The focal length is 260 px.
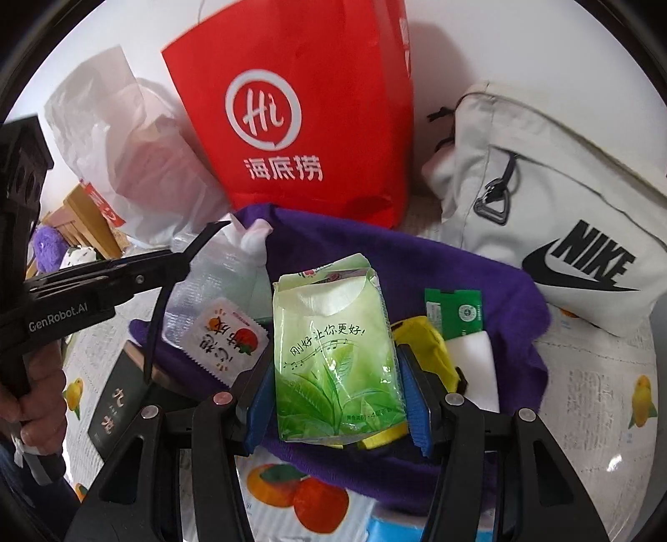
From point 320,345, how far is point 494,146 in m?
0.212

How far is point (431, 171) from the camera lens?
231mm

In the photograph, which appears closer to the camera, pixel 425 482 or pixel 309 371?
pixel 309 371

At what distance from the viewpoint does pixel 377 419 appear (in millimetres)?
88

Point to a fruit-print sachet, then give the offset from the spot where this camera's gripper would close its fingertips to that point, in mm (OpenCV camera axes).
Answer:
(224, 337), offset (-98, 9, 71)

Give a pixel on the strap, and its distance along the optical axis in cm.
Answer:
(512, 168), 16.2 cm

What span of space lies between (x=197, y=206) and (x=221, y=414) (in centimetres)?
32.4

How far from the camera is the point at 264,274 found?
23.7 centimetres

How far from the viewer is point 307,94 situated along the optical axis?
0.533 ft

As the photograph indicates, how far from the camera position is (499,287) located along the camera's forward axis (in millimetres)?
199

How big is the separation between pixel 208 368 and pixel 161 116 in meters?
0.360

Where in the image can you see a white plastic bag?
(125,158)

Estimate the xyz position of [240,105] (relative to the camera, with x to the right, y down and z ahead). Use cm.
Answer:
(-9.2, -16.7, 18.5)

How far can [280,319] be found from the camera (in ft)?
0.354

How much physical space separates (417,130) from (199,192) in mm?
298

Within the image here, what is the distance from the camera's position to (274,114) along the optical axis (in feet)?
0.611

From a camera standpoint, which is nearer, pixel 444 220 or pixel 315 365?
pixel 315 365

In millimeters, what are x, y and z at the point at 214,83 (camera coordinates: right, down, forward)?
(-119, -191, 167)

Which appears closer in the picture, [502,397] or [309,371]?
[309,371]

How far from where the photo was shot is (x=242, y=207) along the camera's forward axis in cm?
31.9

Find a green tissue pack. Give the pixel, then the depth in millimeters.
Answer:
[337, 346], 100 millimeters

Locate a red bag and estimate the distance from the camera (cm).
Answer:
(300, 116), 18.2 cm

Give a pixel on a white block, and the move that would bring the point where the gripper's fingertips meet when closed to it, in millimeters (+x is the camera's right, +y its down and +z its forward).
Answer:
(479, 366), offset (88, 16, 10)
